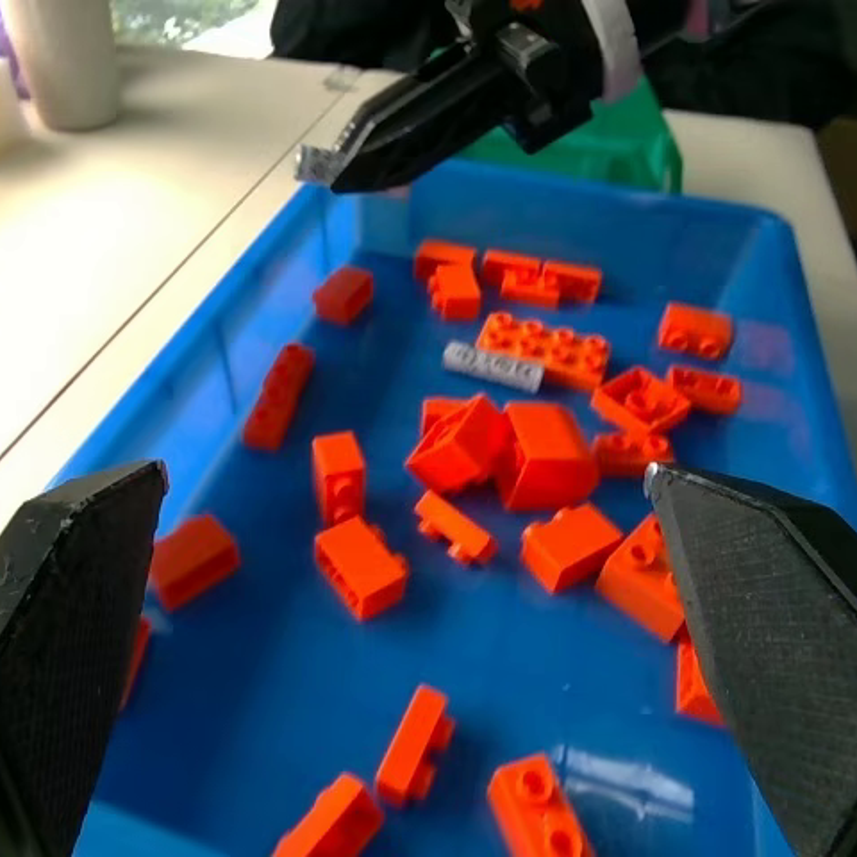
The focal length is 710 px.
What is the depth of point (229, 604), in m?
0.236
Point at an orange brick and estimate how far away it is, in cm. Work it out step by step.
Position in the image: (406, 775)
Edge pixels: (391, 805), (444, 695)
Size in the image = sqrt((444 - 391)^2 + (805 - 695)^2) = 122 px
True size ≈ 3.2 cm
Depth = focal length * true size / size in the image = 710 * 3.2 / 122 = 18.6 cm
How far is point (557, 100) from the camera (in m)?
0.234
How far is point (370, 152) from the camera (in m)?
0.237
